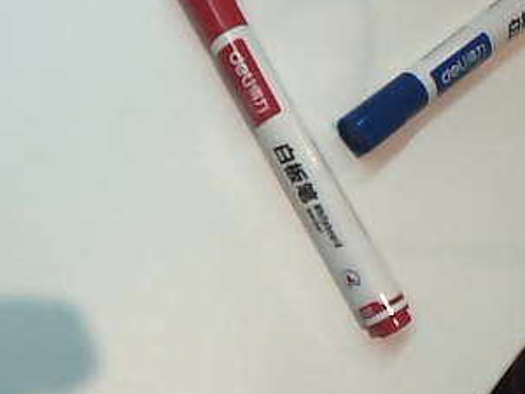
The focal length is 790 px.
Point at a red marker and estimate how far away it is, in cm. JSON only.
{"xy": [312, 189], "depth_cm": 25.9}
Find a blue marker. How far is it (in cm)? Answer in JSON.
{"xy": [378, 116], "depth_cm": 26.9}
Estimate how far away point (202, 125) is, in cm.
26.6
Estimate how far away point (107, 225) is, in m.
0.251
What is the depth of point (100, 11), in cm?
26.6
